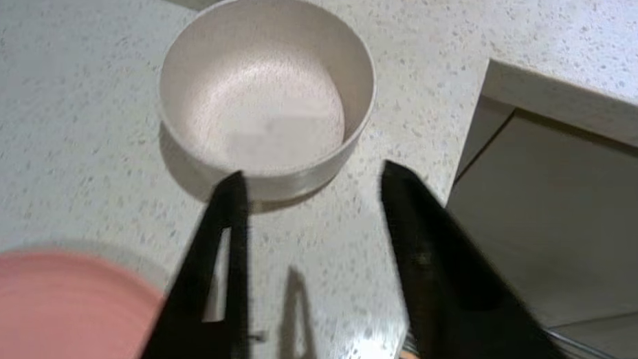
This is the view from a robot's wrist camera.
how far away is the spot at (322, 239) from the spot at (27, 202)
Report lengths in m. A rough figure will do.
0.17
Tell me the distance from the viewpoint to the cream-white bowl at (267, 92). Report lengths in m. A rough figure will do.
0.27
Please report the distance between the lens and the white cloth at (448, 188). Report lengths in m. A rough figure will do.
Not in view
Is the spot at (265, 249) out past 0.3m from the camera?
Nope
